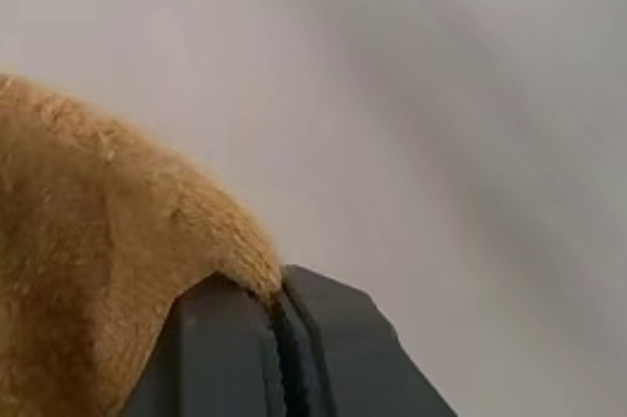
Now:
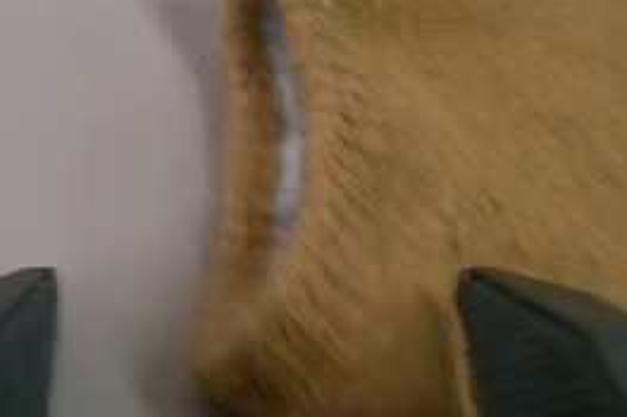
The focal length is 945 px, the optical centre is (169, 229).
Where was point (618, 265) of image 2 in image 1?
hidden
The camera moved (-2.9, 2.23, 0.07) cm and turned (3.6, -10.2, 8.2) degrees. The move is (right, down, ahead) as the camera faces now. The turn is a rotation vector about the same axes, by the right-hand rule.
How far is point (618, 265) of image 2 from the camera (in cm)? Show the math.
In image 1: hidden, so can't triangulate
Estimated depth ≈ 12.8 cm
